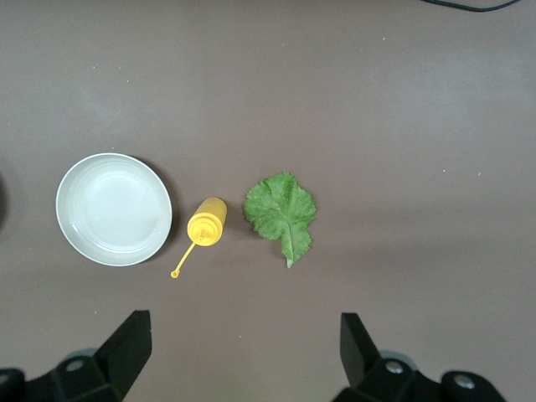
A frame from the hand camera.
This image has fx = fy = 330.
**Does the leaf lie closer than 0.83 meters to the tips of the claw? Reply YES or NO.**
YES

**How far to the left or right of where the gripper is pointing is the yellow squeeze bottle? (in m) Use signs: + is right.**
-0.073

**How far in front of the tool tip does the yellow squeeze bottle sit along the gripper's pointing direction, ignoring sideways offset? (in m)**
0.273

